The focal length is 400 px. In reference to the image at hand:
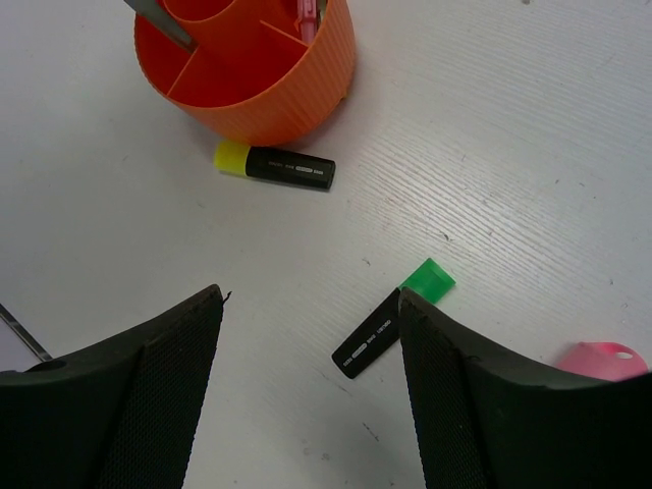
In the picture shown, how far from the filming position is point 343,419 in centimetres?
29.9

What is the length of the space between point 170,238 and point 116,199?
7.9cm

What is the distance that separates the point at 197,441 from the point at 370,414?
0.15m

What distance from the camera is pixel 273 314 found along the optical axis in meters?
0.33

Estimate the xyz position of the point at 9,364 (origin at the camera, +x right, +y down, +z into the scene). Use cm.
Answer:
(-31.9, 11.5, 39.8)

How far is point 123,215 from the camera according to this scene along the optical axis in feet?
1.26

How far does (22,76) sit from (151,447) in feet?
1.75

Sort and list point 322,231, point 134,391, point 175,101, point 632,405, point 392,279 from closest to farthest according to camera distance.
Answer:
point 632,405, point 134,391, point 175,101, point 392,279, point 322,231

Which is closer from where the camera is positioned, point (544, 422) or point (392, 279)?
point (544, 422)

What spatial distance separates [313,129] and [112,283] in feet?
0.78

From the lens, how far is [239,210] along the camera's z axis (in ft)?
1.14

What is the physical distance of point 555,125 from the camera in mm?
281

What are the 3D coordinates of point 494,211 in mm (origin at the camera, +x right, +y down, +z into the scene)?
(121, -28, 286)

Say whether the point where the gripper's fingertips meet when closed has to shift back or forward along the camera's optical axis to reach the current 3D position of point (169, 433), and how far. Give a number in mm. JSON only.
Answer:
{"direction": "back", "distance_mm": 49}

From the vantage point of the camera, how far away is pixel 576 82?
281 millimetres

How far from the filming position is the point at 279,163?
0.32m

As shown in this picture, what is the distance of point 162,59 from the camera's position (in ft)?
0.94

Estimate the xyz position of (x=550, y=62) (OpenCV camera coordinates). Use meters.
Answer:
(0.163, -0.137, 0.287)

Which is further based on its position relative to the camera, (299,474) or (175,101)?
(299,474)

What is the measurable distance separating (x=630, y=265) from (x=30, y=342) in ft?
1.71

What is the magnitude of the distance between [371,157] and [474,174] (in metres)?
0.08

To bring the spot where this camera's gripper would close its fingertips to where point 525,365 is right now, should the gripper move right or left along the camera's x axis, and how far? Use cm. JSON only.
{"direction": "right", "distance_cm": 4.6}

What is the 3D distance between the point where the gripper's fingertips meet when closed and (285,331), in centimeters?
18.0

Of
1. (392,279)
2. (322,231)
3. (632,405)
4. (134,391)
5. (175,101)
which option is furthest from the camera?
(322,231)

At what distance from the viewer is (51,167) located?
0.42 meters

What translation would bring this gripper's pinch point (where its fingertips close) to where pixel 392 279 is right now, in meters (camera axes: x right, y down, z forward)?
(0.056, 0.005, 0.152)

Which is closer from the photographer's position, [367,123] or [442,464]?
[442,464]
